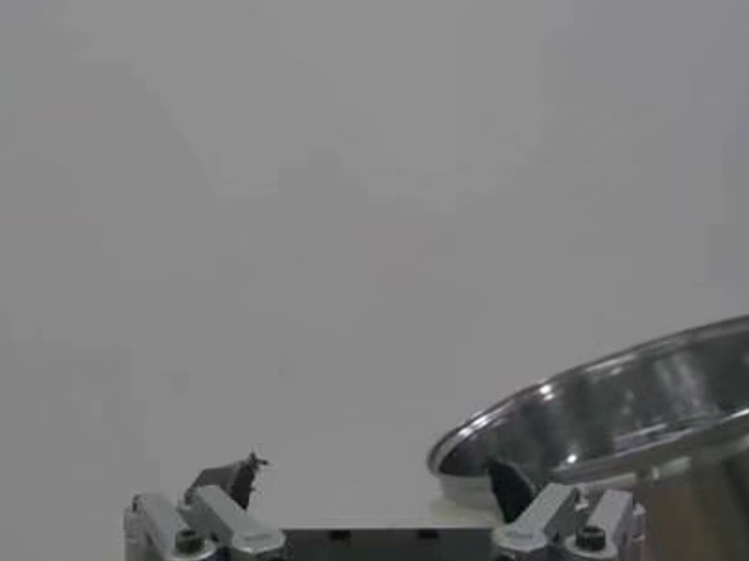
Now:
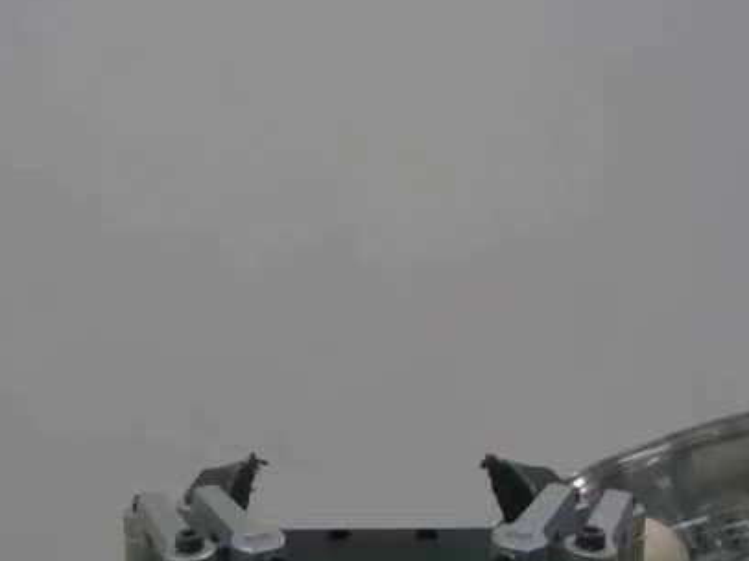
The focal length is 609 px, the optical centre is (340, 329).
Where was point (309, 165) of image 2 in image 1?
[289, 75]
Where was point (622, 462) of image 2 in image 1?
[587, 371]
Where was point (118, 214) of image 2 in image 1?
[92, 119]
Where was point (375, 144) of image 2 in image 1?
[358, 57]
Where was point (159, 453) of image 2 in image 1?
[133, 362]
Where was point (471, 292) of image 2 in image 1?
[449, 214]
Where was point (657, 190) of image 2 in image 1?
[640, 120]
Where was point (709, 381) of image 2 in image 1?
[677, 311]
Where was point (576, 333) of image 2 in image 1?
[551, 258]
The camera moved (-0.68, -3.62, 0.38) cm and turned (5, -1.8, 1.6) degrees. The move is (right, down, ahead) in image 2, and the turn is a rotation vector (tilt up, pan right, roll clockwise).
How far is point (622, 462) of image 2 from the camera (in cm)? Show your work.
Match in image 1: (587, 371)
Lens distortion: small
Corrected for the turn = (587, 371) rotated by (-5, 1.8, -1.6) degrees = (614, 418)
Disparity in y = 418 - 462 = -44 px
Pixels from centre = 418 - 329 = 89 px
Depth = (focal length · move down - pixels from centre · move ahead) / disparity = (609 · (-3.62) - 89 · 0.38) / (-44) = (-2204.58 - 33.82) / (-44) = -2238.4 / (-44) = 50.9 cm
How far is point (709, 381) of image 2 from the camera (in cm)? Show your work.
Match in image 1: (677, 311)
Lens distortion: small
Corrected for the turn = (677, 311) rotated by (-5, 1.8, -1.6) degrees = (703, 354)
Disparity in y = 354 - 381 = -27 px
Pixels from centre = 354 - 329 = 25 px
Depth = (focal length · move down - pixels from centre · move ahead) / disparity = (609 · (-3.62) - 25 · 0.38) / (-27) = (-2204.58 - 9.5) / (-27) = -2214.08 / (-27) = 82.0 cm
